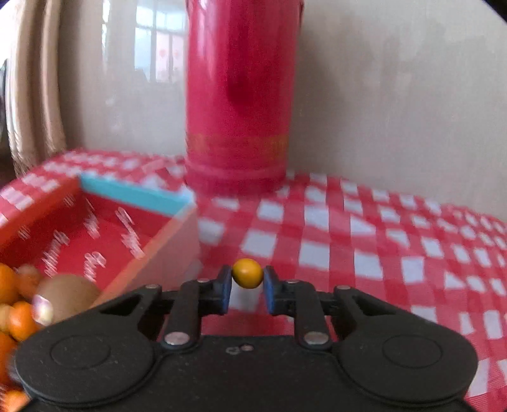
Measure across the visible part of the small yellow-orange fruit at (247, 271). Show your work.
Real size ≈ 1.7 cm
Edge pixels: (247, 258), (247, 288)
Apparent size = 288 − 258 = 30 px
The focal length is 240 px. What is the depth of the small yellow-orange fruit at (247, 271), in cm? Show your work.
Distance from the camera = focal length × real size / apparent size = 240 × 1.7 / 30 = 13.6 cm
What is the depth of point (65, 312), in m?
0.101
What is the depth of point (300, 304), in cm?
7.8
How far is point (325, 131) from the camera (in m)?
0.368
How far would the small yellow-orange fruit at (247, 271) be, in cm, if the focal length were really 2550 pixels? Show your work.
Distance from the camera = focal length × real size / apparent size = 2550 × 1.7 / 30 = 144.5 cm
